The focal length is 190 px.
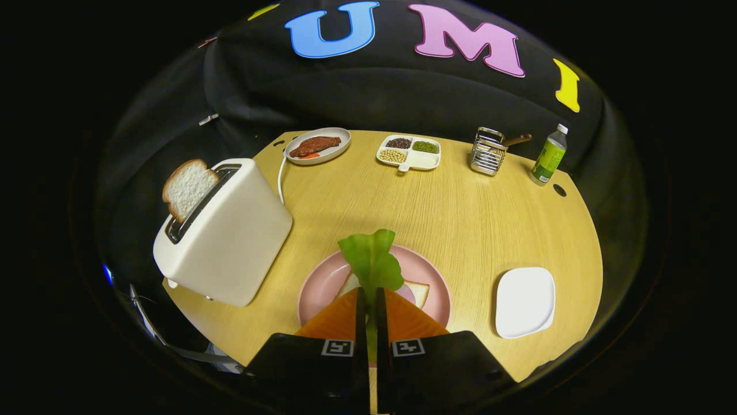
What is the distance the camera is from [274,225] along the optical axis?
27.4 centimetres

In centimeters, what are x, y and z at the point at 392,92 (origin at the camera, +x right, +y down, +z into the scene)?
(5.9, -45.2, 48.4)

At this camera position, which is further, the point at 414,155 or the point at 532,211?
the point at 414,155

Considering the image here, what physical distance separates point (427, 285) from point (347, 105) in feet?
2.181

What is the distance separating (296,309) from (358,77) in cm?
71.4

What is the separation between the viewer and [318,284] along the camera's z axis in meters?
0.241

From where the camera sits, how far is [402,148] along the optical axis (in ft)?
1.580

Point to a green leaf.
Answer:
(371, 262)

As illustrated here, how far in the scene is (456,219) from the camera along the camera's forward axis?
1.086 ft

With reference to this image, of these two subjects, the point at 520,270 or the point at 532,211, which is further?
the point at 532,211

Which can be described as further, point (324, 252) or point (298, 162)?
point (298, 162)

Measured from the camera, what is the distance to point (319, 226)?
344 millimetres

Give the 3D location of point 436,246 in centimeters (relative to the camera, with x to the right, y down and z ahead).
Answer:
(10.3, 5.9, 29.8)

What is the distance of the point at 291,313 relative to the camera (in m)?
0.233

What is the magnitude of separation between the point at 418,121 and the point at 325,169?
1.210 ft

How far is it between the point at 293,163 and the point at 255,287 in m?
0.416

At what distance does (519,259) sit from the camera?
25.7 cm

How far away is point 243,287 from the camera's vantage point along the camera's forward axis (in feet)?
0.713
